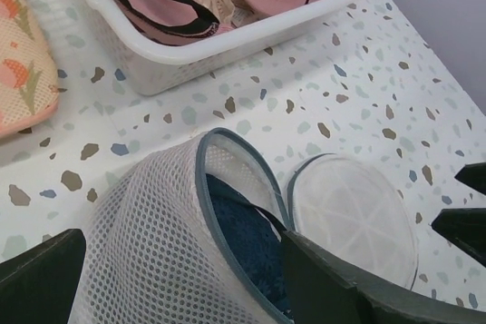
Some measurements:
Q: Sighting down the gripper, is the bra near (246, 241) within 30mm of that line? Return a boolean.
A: False
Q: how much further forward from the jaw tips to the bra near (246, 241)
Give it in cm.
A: 4.3cm.
